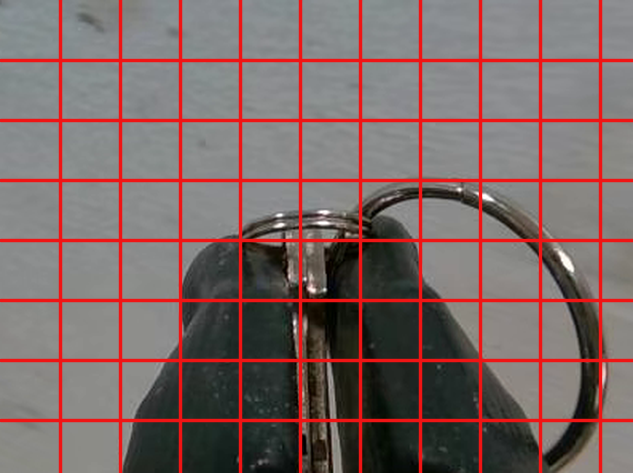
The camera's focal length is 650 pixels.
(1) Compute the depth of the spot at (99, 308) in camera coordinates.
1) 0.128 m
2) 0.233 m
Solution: 2
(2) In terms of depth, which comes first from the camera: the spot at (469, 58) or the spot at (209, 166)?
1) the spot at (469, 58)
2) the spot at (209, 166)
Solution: 1
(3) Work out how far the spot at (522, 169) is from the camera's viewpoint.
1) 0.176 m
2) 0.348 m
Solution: 1
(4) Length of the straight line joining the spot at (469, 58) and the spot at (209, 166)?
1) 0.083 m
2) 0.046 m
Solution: 1
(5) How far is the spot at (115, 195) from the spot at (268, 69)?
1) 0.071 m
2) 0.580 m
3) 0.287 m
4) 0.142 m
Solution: 1
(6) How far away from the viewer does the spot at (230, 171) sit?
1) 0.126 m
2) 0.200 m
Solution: 2
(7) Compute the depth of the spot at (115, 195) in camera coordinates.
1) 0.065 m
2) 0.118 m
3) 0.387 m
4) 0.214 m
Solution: 4
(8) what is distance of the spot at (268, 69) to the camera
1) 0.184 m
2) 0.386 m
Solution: 1
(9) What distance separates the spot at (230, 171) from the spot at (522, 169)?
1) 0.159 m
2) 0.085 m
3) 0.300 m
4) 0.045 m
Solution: 2
